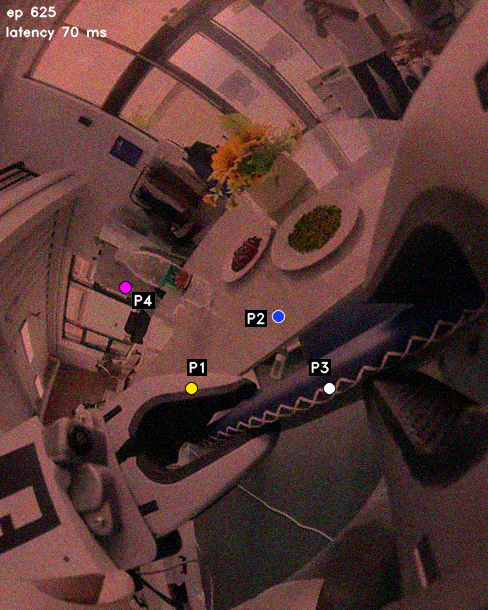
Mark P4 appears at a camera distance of 347.1 centimeters.
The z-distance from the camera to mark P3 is 8.4 centimeters.
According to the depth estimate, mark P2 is 27.2 centimeters from the camera.
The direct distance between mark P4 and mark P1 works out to 400.1 centimeters.
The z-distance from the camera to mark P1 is 12.9 centimeters.
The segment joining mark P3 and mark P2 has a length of 18.9 centimeters.
